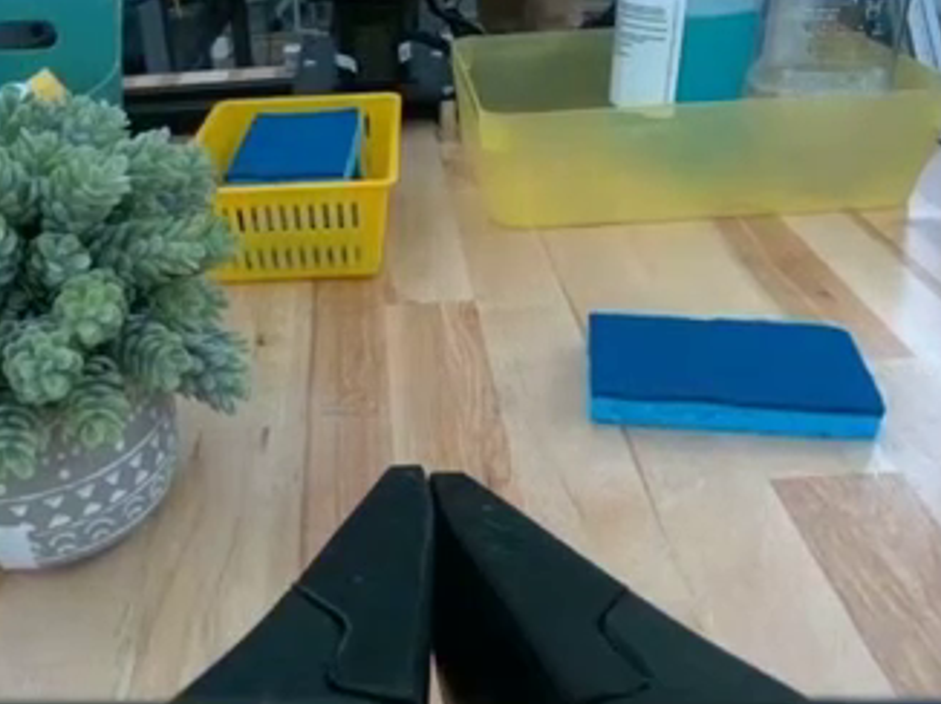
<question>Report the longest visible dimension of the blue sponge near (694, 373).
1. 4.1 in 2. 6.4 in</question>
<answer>1.</answer>
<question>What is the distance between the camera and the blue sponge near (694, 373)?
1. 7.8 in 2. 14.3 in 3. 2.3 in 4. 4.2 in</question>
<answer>2.</answer>
